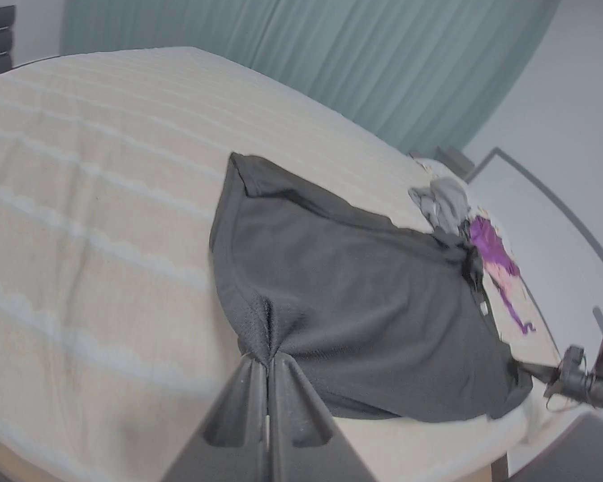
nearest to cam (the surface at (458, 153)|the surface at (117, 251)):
the surface at (117, 251)
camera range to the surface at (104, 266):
13.4 centimeters
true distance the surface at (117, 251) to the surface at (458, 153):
217.1 centimeters
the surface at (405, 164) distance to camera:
109.2 centimeters
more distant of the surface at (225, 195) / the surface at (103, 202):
the surface at (225, 195)
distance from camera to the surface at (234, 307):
15.9 centimeters
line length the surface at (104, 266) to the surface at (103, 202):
7.1 centimeters
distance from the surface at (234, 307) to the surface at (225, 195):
13.7 centimeters
